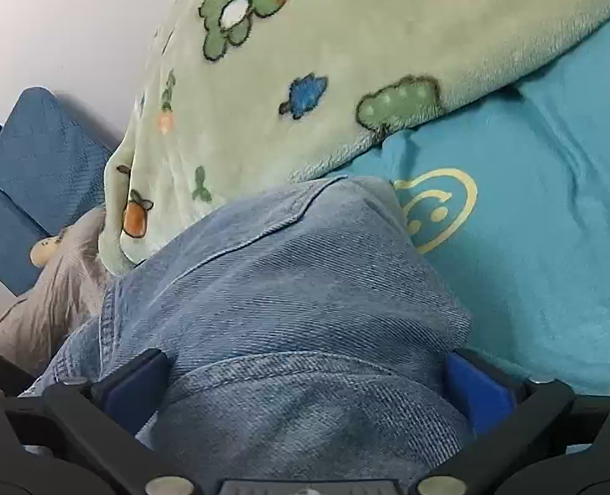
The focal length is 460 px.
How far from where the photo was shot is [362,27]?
1.208 feet

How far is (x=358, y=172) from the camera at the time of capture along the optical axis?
35.9 cm

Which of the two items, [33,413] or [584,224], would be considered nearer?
[33,413]

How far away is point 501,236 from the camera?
223 millimetres

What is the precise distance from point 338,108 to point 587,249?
9.44 inches

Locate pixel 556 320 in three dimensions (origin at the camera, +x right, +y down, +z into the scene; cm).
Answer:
(10.1, 3.0, 16.7)

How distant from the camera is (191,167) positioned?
49.6 cm

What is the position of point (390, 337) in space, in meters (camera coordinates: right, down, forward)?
(0.024, 0.026, 0.129)

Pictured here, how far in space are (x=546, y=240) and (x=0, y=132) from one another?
1.30 metres

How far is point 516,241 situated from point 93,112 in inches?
44.74

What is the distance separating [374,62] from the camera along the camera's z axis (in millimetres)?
351

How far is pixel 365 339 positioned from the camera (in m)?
0.13

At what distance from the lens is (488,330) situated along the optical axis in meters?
0.19

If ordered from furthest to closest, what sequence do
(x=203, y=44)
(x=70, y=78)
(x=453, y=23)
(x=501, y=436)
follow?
(x=70, y=78) > (x=203, y=44) > (x=453, y=23) > (x=501, y=436)

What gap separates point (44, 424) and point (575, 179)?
0.25 metres

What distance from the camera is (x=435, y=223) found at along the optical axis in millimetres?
260

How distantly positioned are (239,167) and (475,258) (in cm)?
28.3

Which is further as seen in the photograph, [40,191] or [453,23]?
[40,191]

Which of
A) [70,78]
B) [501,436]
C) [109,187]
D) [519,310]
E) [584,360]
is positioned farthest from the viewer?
[70,78]

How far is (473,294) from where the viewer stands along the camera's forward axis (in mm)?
207

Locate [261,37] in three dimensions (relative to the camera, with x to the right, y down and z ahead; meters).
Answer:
(-0.046, -0.218, 0.446)

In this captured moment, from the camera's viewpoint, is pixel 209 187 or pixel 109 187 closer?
pixel 209 187

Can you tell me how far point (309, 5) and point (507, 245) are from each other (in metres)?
0.32
